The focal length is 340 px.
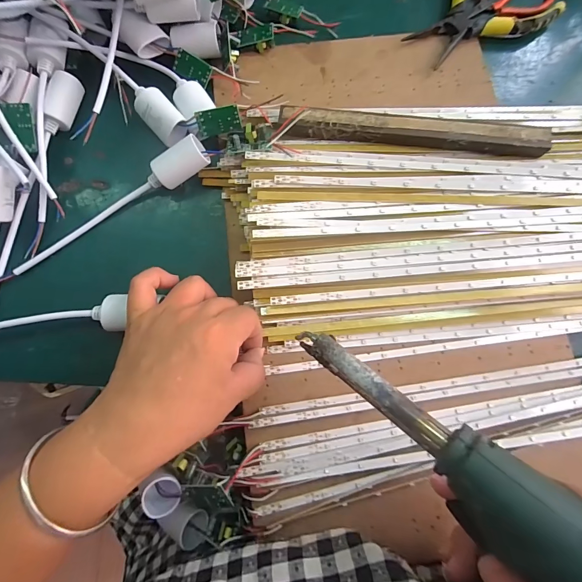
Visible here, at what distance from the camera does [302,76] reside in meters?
0.30

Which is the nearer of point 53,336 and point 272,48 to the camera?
point 53,336

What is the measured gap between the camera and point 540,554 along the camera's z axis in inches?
5.84

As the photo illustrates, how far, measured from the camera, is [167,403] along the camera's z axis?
189 millimetres

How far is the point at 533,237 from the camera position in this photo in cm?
26.5

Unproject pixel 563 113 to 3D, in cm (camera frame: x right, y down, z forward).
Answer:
(24.6, -16.3, 30.6)

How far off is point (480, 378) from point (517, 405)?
0.101 feet

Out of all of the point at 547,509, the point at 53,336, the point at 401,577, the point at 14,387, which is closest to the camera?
the point at 547,509

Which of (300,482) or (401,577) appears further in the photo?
(300,482)

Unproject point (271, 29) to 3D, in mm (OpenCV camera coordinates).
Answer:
(-19, -246, 293)

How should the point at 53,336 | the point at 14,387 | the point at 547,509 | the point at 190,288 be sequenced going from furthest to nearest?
the point at 14,387, the point at 53,336, the point at 190,288, the point at 547,509

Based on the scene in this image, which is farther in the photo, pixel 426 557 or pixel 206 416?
pixel 426 557

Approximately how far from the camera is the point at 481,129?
0.27 meters

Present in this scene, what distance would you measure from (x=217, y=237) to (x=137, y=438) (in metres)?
0.16

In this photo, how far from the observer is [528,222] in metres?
0.26

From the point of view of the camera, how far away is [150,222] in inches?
11.02

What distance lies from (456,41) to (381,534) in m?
0.42

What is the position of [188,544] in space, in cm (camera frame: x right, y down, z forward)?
(-8.6, 20.6, 29.8)

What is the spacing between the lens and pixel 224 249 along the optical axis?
282mm

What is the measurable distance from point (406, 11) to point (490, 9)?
0.08m

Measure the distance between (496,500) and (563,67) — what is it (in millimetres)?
391

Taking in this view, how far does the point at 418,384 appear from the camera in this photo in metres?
0.28
